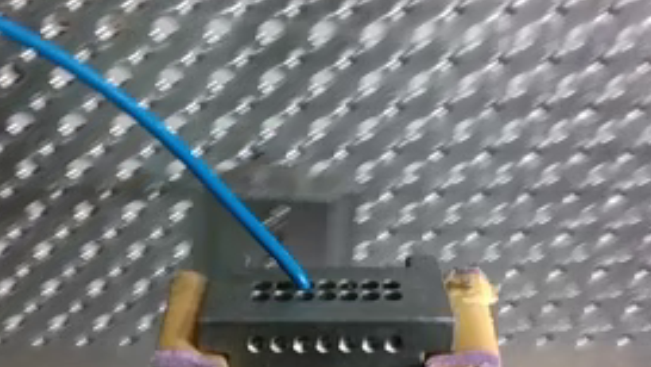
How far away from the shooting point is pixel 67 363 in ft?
1.295

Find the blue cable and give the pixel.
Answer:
(48, 56)

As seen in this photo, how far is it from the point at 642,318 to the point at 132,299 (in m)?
0.275

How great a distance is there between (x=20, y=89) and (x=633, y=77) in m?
0.278

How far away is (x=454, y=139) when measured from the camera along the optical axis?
342mm

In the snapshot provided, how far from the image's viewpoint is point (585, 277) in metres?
0.379

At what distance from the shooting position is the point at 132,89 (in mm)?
327

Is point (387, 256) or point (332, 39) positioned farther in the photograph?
point (387, 256)

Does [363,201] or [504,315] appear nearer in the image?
[363,201]

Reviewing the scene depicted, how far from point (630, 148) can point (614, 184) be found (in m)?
0.019

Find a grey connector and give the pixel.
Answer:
(325, 308)

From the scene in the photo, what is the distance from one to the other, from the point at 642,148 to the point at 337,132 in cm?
14.7

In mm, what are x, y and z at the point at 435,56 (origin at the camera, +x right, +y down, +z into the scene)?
(49, -57, 323)

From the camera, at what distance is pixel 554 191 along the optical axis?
35.5 centimetres

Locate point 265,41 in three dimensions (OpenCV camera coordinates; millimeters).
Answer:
(-26, -62, 317)

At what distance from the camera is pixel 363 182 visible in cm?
35.1

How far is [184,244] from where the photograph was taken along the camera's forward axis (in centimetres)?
36.4

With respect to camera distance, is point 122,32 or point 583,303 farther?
point 583,303

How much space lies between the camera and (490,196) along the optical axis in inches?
14.02
